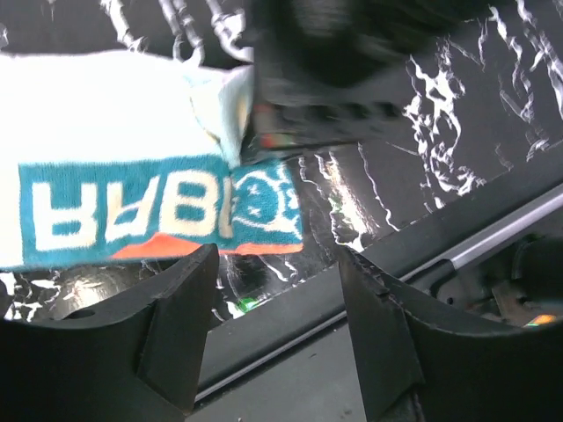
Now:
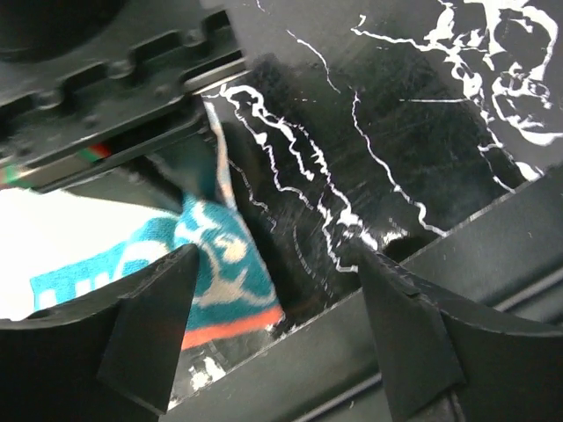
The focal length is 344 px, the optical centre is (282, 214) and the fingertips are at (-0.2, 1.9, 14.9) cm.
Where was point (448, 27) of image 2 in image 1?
[416, 107]
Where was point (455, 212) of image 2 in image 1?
[404, 218]
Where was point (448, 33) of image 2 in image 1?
[415, 111]
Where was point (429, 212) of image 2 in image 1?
[392, 215]
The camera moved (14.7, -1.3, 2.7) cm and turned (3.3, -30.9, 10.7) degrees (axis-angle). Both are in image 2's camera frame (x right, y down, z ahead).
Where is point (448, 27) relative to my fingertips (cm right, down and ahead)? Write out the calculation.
Same point in image 1: (416, 107)
Lens distortion: small
Corrected for the turn = (416, 107) rotated by (-3.3, 30.9, -10.7) degrees = (676, 28)
Parallax in x = 676 - 448 = 228 px
Pixels from centre = 676 - 282 = 394 px
Depth = (focal length * move right - pixels from centre * move ahead) / parallax = (344 * 14.7 - 394 * 2.7) / 228 = (5056.8 - 1063.8) / 228 = 3993 / 228 = 17.5 cm
Right of the camera = (x - centre x) * depth / focal length = (448 - 282) * 17.5 / 344 = 8.4 cm
Down from the camera = (y - centre y) * depth / focal length = (27 - 214) * 17.5 / 344 = -9.5 cm
From the fingertips = (right, down, depth) - fingertips = (8.4, -9.5, 17.5) - (-0.2, 1.9, 14.9) = (8.6, -11.4, 2.6) cm
Between the fingers? no
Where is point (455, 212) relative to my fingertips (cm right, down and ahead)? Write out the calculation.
Same point in image 1: (404, 218)
Lens distortion: small
Corrected for the turn = (404, 218) rotated by (-3.3, 30.9, -10.7) degrees = (697, 188)
Parallax in x = 697 - 455 = 242 px
Pixels from centre = 697 - 282 = 415 px
Depth = (focal length * move right - pixels from centre * move ahead) / parallax = (344 * 14.7 - 415 * 2.7) / 242 = (5056.8 - 1120.5) / 242 = 3936.3 / 242 = 16.3 cm
Right of the camera = (x - centre x) * depth / focal length = (455 - 282) * 16.3 / 344 = 8.2 cm
Down from the camera = (y - centre y) * depth / focal length = (212 - 214) * 16.3 / 344 = -0.1 cm
From the fingertips = (right, down, depth) - fingertips = (8.2, -0.1, 16.3) - (-0.2, 1.9, 14.9) = (8.4, -2.0, 1.4) cm
Between the fingers? no
